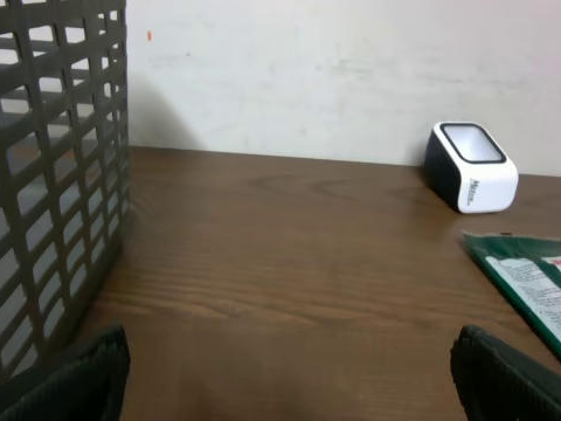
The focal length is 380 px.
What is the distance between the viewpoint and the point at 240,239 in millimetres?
412

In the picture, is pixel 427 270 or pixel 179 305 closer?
pixel 179 305

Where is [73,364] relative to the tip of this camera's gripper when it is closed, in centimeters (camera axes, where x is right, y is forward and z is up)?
(-4.2, -2.0, 0.4)

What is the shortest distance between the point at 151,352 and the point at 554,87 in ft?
2.098

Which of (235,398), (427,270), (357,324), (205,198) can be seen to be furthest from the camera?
(205,198)

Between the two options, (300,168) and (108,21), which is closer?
(108,21)

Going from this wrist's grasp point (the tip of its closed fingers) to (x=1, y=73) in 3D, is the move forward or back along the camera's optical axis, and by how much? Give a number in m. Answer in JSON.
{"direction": "forward", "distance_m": 0.065}

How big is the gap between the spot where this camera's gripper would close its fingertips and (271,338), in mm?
216

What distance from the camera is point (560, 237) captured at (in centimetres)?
45.8

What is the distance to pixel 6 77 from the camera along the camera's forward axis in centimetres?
16.3

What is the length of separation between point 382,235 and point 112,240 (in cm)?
28.6

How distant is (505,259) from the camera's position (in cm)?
38.8

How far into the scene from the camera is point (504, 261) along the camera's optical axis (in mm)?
384

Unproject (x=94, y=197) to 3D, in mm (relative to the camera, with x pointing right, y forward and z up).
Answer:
(-141, 288, 10)

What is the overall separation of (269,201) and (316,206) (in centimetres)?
6.0

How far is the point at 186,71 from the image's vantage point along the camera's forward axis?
0.554 metres

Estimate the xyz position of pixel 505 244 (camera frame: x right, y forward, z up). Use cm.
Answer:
(24.9, 41.2, -3.8)

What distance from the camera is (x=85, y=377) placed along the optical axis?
0.079 meters

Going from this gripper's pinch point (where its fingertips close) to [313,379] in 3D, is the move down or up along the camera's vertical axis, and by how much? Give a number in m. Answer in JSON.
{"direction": "down", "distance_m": 0.087}

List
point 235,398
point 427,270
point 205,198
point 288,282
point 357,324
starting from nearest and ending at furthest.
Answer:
point 235,398, point 357,324, point 288,282, point 427,270, point 205,198

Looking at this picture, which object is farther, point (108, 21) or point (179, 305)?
point (179, 305)

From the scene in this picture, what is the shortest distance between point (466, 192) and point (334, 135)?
0.217m

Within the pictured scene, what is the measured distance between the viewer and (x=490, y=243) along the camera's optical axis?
1.348ft

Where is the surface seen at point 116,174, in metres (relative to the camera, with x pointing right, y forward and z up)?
(-0.139, 0.323, 0.030)

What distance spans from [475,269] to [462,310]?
71 millimetres

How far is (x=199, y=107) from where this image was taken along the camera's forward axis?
0.580 meters

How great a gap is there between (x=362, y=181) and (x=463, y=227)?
0.152m
